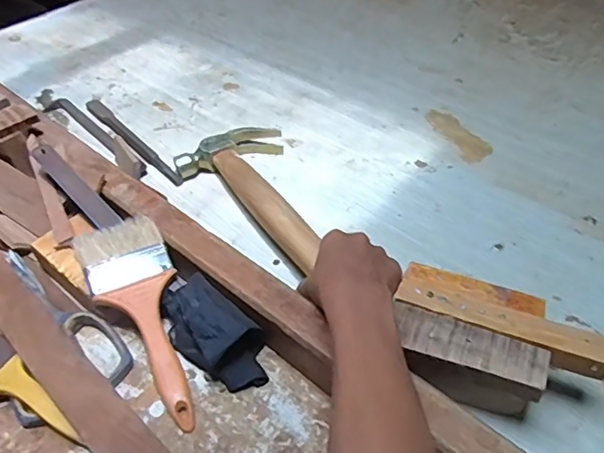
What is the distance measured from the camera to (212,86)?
0.76 meters

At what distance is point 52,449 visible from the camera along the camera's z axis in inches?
15.28

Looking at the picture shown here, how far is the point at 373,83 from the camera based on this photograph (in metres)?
0.74

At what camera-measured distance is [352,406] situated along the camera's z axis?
261mm

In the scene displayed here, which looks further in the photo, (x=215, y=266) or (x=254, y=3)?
(x=254, y=3)

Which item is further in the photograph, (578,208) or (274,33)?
(274,33)

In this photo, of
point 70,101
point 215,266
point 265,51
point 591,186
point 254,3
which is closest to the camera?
point 215,266

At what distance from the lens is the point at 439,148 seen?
2.084 ft

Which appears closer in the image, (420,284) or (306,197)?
(420,284)

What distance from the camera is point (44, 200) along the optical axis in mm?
517

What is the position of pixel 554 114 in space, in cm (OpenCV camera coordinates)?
(32.1, -14.3, 67.6)

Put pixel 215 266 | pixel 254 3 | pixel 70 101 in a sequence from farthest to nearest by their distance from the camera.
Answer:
1. pixel 254 3
2. pixel 70 101
3. pixel 215 266

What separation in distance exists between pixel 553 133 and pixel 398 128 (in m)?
0.18

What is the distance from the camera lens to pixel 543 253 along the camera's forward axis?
1.666 feet

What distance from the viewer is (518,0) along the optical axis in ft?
3.05

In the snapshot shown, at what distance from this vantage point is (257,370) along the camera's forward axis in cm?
42.6

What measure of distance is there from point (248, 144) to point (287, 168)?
0.06 metres

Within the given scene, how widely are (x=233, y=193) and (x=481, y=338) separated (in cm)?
30.4

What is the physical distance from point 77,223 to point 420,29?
2.033 ft

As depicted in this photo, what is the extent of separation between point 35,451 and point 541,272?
44.6 centimetres

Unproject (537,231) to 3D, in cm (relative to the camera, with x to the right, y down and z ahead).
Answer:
(23.4, 0.5, 52.9)

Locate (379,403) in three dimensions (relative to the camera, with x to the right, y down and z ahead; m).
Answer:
(0.038, 0.087, 0.260)

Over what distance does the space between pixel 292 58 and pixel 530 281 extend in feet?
1.69
